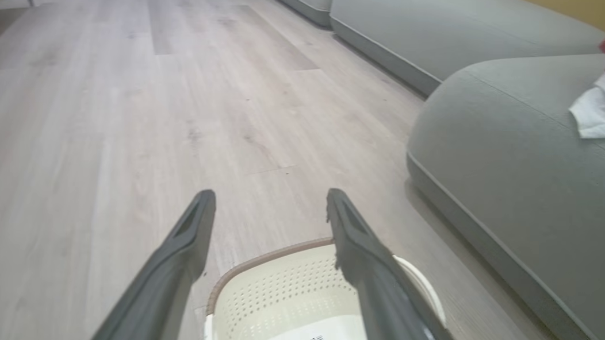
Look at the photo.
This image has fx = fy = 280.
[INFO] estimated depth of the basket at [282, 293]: 49.9 cm
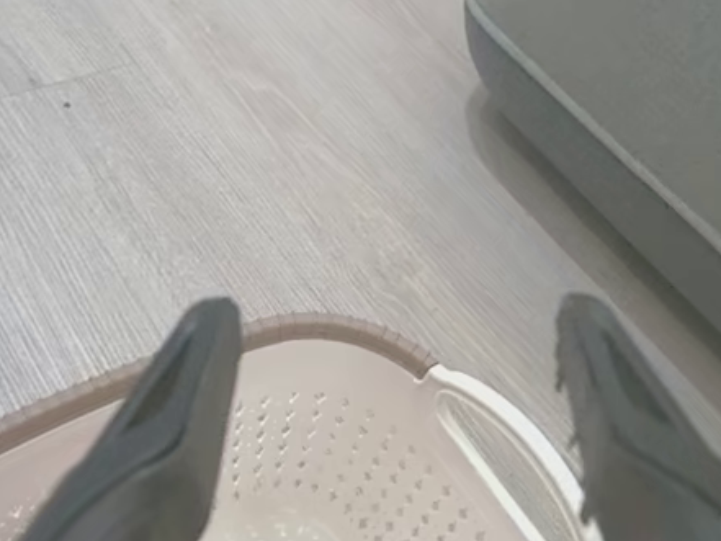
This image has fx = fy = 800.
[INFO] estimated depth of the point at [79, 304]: 53.1 cm
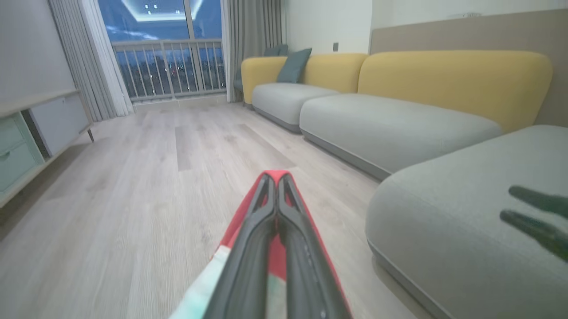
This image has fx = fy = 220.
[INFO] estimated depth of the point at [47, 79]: 211.4 cm
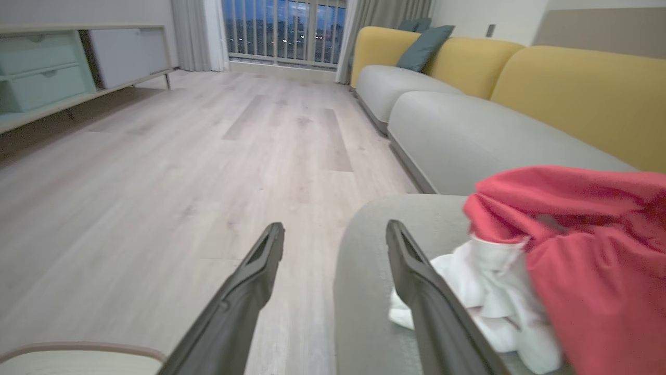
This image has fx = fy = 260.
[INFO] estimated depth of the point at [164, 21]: 279.8 cm
